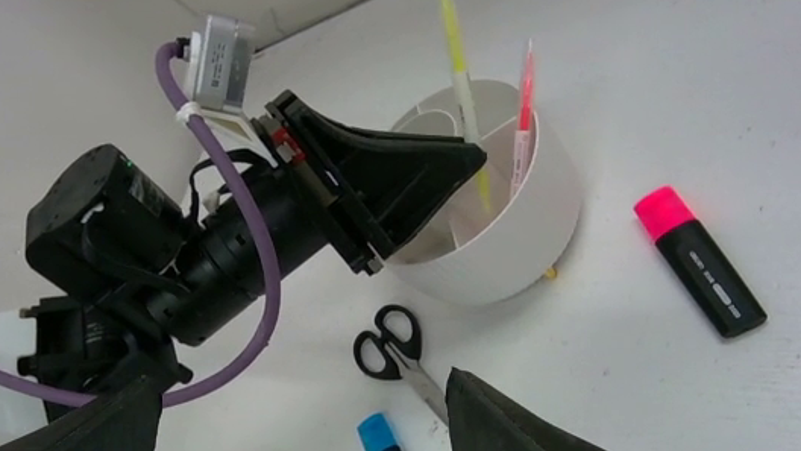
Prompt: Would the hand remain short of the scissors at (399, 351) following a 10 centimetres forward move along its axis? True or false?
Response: true

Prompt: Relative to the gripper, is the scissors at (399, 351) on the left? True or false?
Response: false

